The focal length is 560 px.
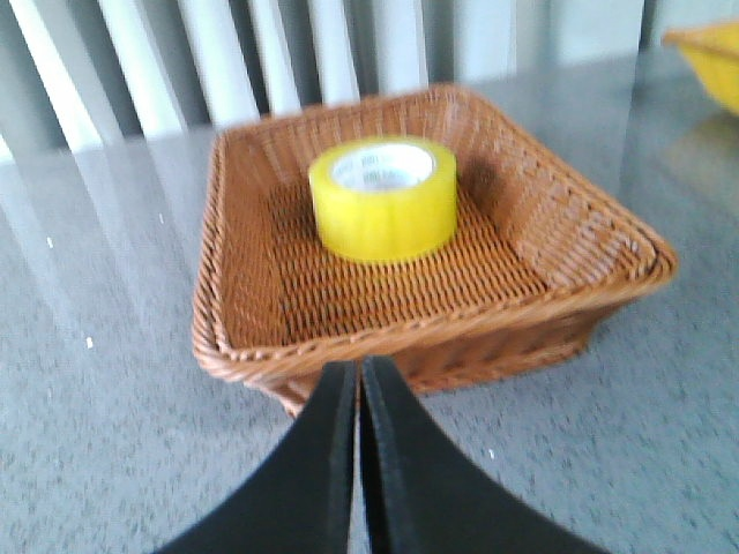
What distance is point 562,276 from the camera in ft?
1.133

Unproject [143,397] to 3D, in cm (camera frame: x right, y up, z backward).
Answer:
(-13.1, -8.5, -33.0)

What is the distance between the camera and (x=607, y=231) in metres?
0.317

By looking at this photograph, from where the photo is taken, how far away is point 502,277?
0.369 m

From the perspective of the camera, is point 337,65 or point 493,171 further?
point 337,65

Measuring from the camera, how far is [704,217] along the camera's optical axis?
419 mm

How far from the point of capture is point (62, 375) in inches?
13.99

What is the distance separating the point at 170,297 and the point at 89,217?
19.1 centimetres

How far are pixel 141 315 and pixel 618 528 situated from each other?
0.318m

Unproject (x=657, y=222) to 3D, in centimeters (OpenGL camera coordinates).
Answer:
(21.4, 2.2, -42.4)

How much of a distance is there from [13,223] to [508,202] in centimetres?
47.1

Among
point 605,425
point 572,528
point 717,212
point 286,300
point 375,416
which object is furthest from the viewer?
point 717,212

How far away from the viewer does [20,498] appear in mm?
282

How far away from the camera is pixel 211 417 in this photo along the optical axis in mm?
311

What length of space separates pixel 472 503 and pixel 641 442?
9.43 inches

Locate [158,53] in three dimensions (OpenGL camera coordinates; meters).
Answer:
(-0.250, 0.234, -0.676)

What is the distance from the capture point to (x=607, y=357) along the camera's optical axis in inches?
12.38

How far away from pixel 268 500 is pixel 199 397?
0.908ft

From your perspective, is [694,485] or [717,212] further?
[717,212]

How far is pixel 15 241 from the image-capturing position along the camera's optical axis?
1.714ft

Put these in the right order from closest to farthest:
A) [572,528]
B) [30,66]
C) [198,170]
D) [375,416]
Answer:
[375,416] → [572,528] → [198,170] → [30,66]

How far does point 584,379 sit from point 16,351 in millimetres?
360
